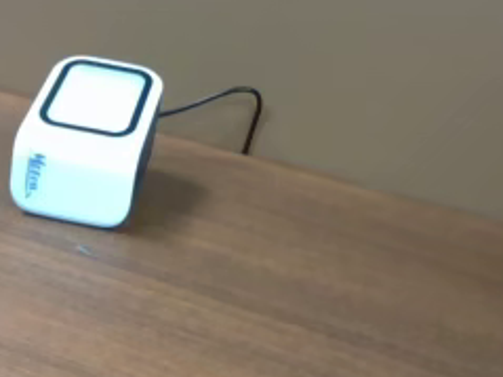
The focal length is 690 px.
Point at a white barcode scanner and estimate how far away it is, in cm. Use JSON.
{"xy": [89, 125], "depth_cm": 49.6}
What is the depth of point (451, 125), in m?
0.598
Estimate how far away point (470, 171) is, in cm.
60.9
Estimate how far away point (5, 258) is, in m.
0.445
